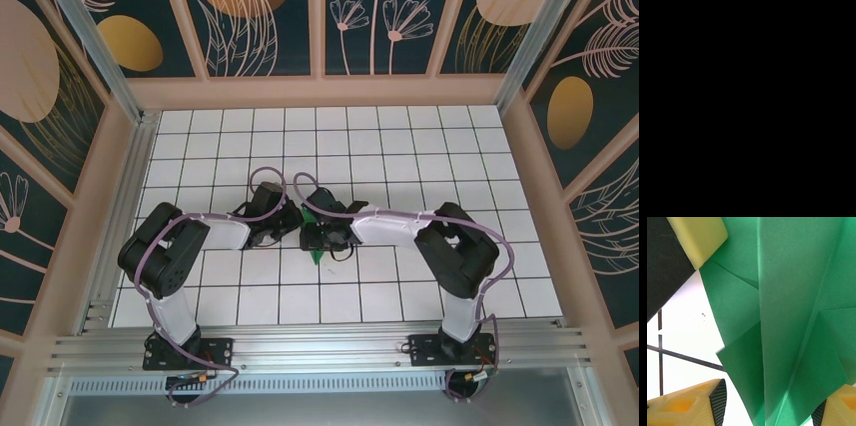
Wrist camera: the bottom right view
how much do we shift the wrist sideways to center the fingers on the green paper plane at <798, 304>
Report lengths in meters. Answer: right 0.016
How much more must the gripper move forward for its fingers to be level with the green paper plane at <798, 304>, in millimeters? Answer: 15
